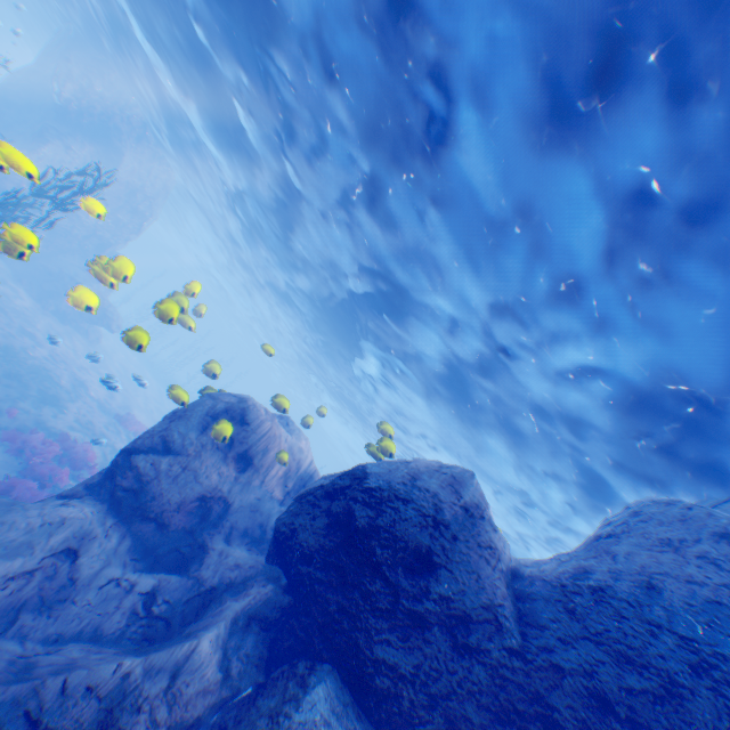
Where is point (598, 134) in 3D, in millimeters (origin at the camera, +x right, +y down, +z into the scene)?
(3560, -3525, 5570)

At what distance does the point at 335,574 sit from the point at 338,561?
192 millimetres

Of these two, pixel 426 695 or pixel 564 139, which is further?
pixel 564 139

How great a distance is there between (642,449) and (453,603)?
6.79m

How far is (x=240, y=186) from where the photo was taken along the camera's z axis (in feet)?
62.5

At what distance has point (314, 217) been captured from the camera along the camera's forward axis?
14734mm

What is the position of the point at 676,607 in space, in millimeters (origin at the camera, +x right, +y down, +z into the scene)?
(4317, 3354, 5051)

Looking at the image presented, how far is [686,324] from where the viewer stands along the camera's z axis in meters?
6.36

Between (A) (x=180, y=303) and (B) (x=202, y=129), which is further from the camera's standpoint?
(B) (x=202, y=129)

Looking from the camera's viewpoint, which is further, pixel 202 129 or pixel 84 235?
pixel 84 235

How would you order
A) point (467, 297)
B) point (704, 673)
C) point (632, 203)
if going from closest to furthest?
point (704, 673) < point (632, 203) < point (467, 297)

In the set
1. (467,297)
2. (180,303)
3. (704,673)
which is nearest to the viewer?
(704,673)

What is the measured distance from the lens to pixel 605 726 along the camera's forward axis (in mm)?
4555

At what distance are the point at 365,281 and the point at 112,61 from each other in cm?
2286

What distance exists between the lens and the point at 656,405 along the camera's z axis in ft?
25.9

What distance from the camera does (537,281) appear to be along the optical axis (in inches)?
323

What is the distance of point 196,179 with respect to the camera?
2466 cm

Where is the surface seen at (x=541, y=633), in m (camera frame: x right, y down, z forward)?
(2.54, 3.87, 5.26)

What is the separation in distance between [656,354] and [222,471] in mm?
9607

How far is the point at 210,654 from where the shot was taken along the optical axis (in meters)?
5.52

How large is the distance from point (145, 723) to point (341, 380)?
25.0 metres

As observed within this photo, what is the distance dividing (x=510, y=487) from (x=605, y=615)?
1237cm

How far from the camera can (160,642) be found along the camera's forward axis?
6.54 m
